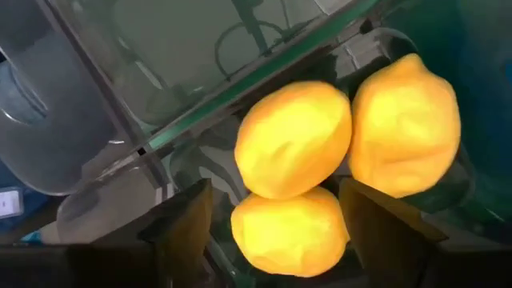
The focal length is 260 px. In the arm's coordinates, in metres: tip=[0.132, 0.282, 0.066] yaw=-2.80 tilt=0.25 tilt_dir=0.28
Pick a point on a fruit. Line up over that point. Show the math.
Fruit: pixel (406, 136)
Spot straight below the gripper: (297, 137)
Gap right in the picture ≈ 0.051 m
Gap up in the picture ≈ 0.019 m
Picture right, in the arm's axes = (cos(yaw), sin(yaw)) = (cos(-2.80), sin(-2.80)) = (-0.942, -0.335)
Picture up, in the arm's axes = (-sin(yaw), cos(yaw)) = (0.335, -0.942)
Move = gap right · picture right + gap up · picture up = 0.051 · (-0.942, -0.335) + 0.019 · (0.335, -0.942) = (-0.042, -0.035) m
Target = tip + move = (0.132, 0.282) + (-0.042, -0.035) = (0.090, 0.247) m
Length of the move = √((-0.042)² + (-0.035)²) = 0.055 m
Lined up before the move (within 0.02 m)? 0.055 ≥ 0.02, so no
